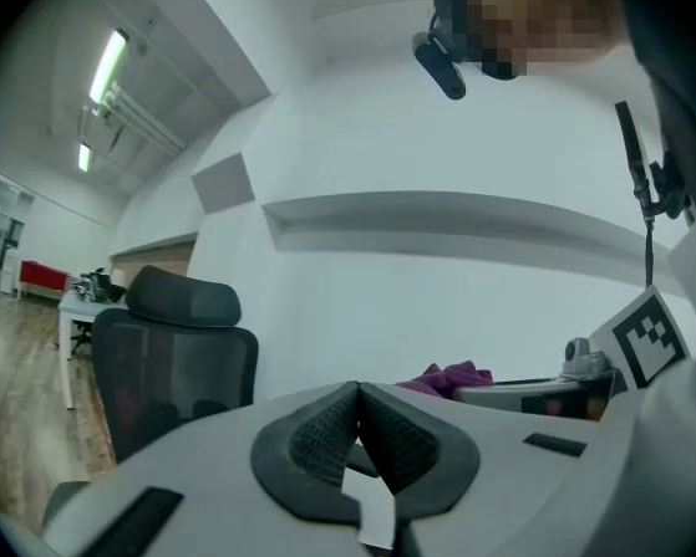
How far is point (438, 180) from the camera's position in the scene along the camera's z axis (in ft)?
1.826

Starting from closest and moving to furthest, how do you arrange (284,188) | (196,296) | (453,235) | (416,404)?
(416,404)
(196,296)
(453,235)
(284,188)

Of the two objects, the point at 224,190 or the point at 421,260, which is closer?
the point at 421,260

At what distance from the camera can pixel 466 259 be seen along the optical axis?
2.027ft

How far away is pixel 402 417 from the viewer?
6.6cm

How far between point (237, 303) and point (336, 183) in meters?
0.578

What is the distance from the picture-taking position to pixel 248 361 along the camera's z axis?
2.025 feet

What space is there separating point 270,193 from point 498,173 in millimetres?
905

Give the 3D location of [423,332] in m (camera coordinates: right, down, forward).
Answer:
(0.262, 0.187, 0.603)

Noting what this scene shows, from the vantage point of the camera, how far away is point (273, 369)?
0.742 m

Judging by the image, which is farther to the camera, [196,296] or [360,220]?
[360,220]

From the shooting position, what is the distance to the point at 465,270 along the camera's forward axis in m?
0.609

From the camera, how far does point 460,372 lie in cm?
13.9

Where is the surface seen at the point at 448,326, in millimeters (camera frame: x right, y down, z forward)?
(345, 163, 580)

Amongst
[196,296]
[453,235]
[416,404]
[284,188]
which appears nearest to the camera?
[416,404]

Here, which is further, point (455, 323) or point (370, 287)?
point (370, 287)

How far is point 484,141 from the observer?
0.538 meters

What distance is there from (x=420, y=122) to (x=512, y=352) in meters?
0.974

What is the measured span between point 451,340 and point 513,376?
26.3 cm

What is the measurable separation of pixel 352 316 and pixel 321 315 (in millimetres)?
130

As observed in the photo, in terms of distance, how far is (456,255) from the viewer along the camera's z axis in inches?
24.91

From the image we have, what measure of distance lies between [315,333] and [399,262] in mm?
429

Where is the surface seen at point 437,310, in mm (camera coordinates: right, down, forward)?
(312, 109, 607)
